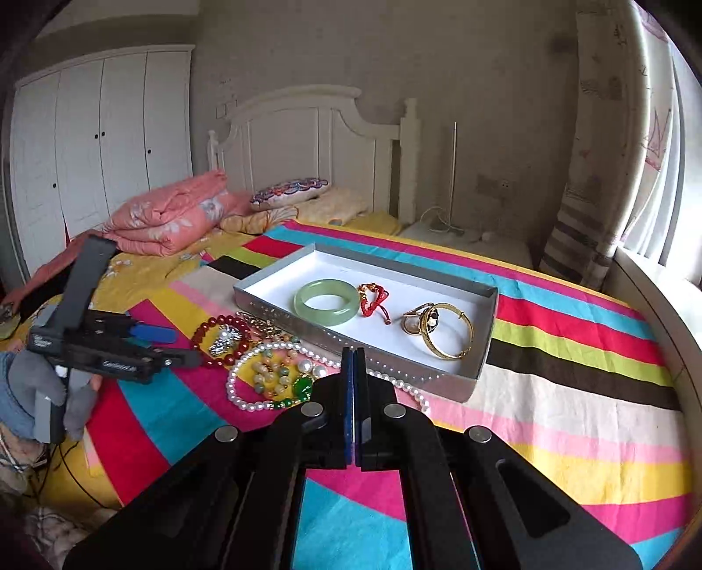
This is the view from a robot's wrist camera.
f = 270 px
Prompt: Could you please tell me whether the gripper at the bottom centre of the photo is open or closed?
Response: Closed, or very nearly so

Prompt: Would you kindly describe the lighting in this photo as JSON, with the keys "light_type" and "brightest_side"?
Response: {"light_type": "daylight from a window", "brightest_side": "right"}

Prompt: Report the depth value at the box at (x=478, y=346). (in centimeters)
Response: 25.0

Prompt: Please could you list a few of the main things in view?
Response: Jewellery, tray, striped cloth, bed, wardrobe, curtain, grippers

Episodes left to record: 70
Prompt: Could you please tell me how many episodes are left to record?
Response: There are 70 episodes left to record.

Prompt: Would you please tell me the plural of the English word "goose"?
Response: Geese

